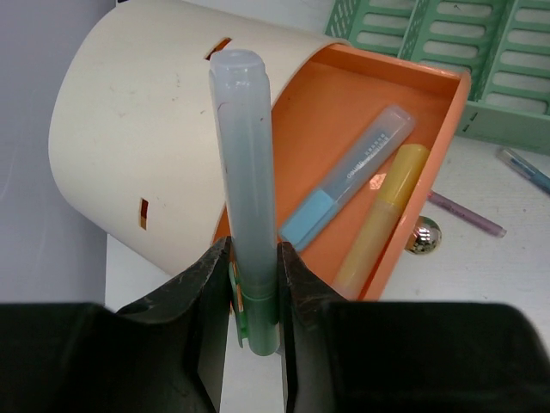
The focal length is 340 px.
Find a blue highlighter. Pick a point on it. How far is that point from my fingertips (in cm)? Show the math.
Where the fingertips would meet: pixel (256, 247), depth: about 14.9 cm
Blue highlighter: pixel (344, 185), depth: about 22.3 cm
Ahead = object depth - fingertip depth = 22.3 - 14.9 = 7.4 cm
Right of the fingertips: about 5.5 cm
Down from the fingertips: about -3.3 cm
Total distance = sqrt(ahead^2 + right^2 + down^2) = sqrt(7.4^2 + 5.5^2 + (-3.3)^2) = 9.8 cm
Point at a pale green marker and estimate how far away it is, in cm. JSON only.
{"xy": [245, 155], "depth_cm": 9.7}
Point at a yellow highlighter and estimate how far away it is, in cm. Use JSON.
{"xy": [382, 219], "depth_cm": 20.1}
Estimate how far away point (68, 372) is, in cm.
3.5
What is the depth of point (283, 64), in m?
0.192
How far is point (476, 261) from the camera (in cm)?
35.9
